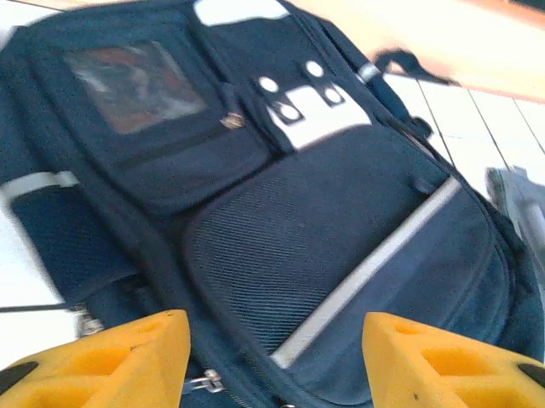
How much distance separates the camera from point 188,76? approximately 275 mm
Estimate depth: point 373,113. approximately 343 mm
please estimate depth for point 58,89 approximately 229 mm
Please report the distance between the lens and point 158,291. approximately 193 mm
